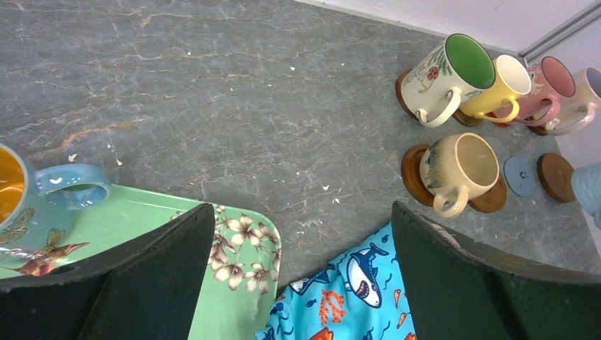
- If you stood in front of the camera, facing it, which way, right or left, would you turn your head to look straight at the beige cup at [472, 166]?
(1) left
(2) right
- 1
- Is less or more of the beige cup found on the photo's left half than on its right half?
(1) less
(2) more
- 1
